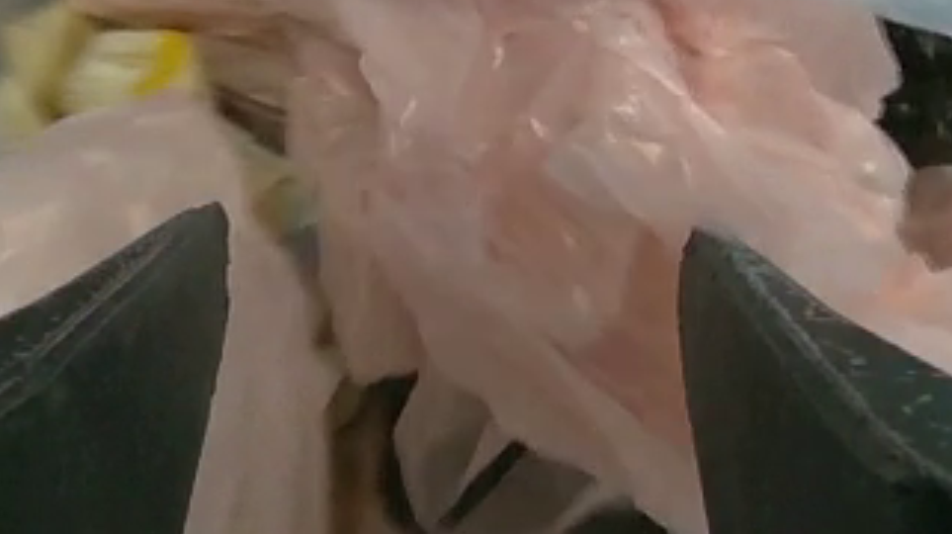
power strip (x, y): Power strip not found.
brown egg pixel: Not in the image.
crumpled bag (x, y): (532, 37)
